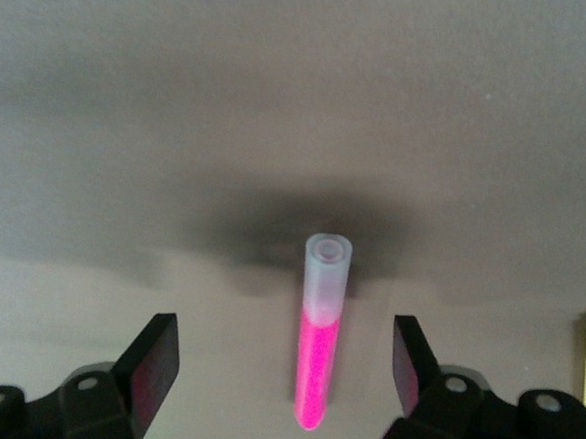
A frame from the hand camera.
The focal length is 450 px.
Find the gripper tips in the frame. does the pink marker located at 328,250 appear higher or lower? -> higher
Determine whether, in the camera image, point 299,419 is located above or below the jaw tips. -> below
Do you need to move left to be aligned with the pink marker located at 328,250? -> no
